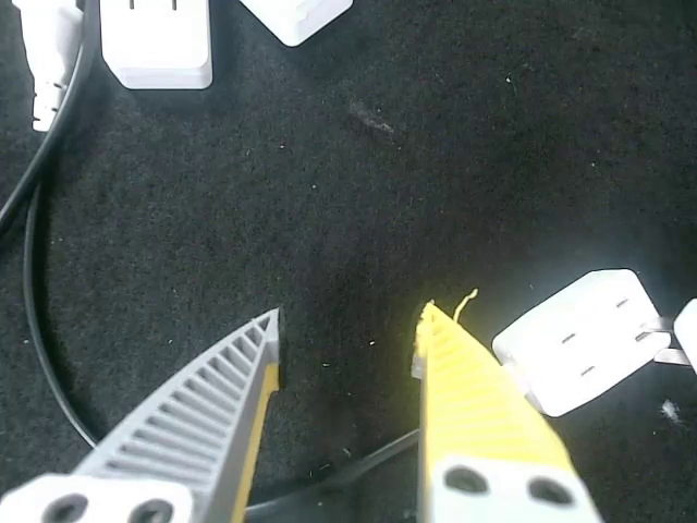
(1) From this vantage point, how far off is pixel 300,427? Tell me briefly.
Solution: Pixel 300,427 sits 16.1 centimeters from the camera.
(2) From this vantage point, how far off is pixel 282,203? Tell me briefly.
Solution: Pixel 282,203 sits 17.1 centimeters from the camera.
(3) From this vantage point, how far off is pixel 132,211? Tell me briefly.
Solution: Pixel 132,211 sits 16.5 centimeters from the camera.
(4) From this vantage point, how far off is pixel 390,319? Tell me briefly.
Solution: Pixel 390,319 sits 17.0 centimeters from the camera.
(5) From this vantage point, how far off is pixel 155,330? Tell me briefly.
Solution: Pixel 155,330 sits 16.0 centimeters from the camera.
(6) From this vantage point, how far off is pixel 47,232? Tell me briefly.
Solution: Pixel 47,232 sits 16.0 centimeters from the camera.
